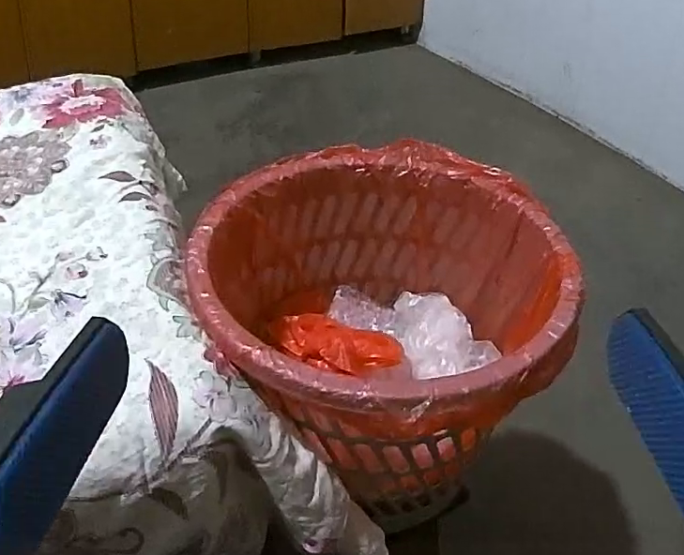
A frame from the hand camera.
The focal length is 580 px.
> What's the depth of the spot at 589,106 in this frame, in meters?
1.60m.
> Camera-to-spot at 601,298 range, in meters?
1.09m.
> does the camera sit more than 1.2m from the spot at 480,117
Yes.
> what is distance of the spot at 197,395 to the camera
(Unit: meters)
0.31m.
> Which object has the greater depth, the spot at 334,1 or the spot at 629,225?
The spot at 334,1.
> Please tell me the depth of the spot at 594,207 as seen from the camera. (Unit: meters)
1.35m.
> Give the 3D distance separating the spot at 480,117 and the spot at 197,395. (Unit: meters)
1.62m.
> From the spot at 629,225, how far is the spot at 594,207, in meters?
0.11m.
